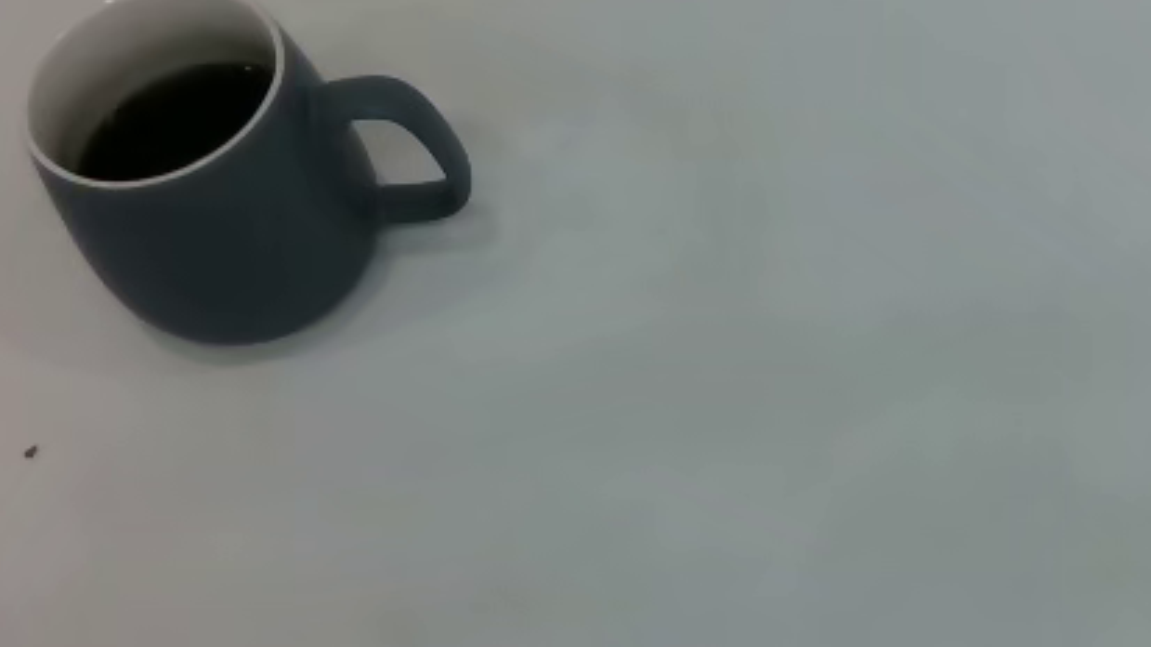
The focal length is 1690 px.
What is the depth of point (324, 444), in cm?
54.4
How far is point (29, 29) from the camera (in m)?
0.636
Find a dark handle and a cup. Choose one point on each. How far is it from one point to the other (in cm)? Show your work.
Dark handle: at (363, 99), depth ≈ 54.8 cm
Cup: at (238, 246), depth ≈ 52.4 cm
Difference in the image plane ≈ 6.0 cm
Depth difference = 54.8 - 52.4 = 2.4 cm
Distance = sqrt(difference in the image plane^2 + depth difference^2) = sqrt(6.0^2 + 2.4^2) = 6.5 cm
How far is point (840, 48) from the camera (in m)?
0.610
